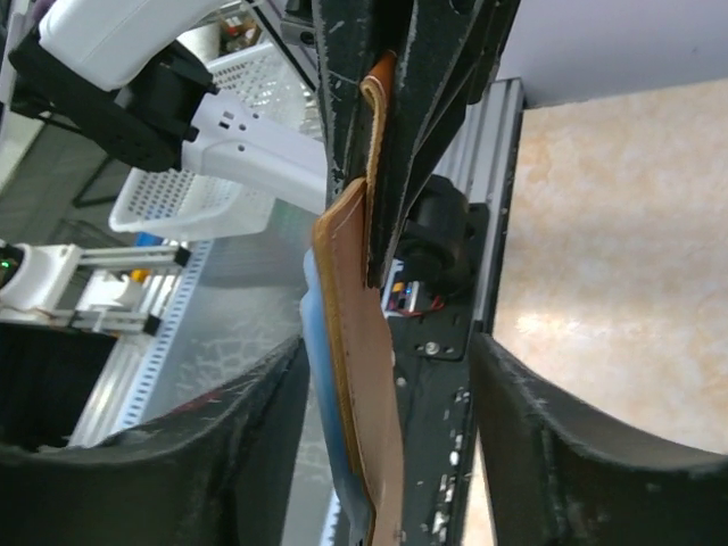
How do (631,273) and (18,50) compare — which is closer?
(18,50)

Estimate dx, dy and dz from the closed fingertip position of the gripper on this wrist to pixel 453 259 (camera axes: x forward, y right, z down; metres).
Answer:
(0.323, 0.079, -0.034)

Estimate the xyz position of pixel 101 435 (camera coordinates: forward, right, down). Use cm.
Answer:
(73.5, -37.7, 23.4)

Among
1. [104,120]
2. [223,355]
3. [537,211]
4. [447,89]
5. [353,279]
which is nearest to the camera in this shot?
[353,279]

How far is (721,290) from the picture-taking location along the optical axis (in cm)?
42.6

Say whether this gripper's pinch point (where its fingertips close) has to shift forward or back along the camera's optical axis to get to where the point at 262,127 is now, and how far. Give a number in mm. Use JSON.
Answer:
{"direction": "forward", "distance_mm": 269}

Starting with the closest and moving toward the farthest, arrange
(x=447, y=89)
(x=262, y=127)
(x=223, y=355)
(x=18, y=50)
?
(x=447, y=89) < (x=18, y=50) < (x=262, y=127) < (x=223, y=355)

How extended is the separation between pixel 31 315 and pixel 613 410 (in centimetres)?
92.9

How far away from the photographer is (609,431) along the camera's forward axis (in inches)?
2.78

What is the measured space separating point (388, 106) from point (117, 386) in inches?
30.47

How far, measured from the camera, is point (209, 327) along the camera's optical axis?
73.3cm

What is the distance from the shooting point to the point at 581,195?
543 millimetres

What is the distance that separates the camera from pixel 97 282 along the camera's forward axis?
3.035ft

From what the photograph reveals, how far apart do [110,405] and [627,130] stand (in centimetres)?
80.1

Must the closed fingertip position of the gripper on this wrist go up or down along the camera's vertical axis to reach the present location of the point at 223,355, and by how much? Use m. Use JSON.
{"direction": "down", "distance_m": 0.092}

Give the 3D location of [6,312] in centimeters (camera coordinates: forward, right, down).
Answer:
(90.3, -62.3, 6.9)

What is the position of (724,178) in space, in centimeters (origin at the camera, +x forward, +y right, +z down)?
(47.2, 36.9, -9.8)

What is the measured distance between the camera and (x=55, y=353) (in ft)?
3.217

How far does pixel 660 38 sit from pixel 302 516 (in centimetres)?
68.4

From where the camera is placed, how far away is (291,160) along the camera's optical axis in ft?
1.367

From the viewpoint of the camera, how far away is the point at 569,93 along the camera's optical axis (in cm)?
66.8

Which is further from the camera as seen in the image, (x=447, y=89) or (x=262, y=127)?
(x=262, y=127)

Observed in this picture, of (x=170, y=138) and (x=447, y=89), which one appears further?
(x=170, y=138)

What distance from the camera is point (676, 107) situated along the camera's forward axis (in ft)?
1.751

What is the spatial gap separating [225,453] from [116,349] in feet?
2.746

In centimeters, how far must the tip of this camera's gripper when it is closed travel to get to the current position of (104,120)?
32.5

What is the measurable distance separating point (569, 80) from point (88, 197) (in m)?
2.956
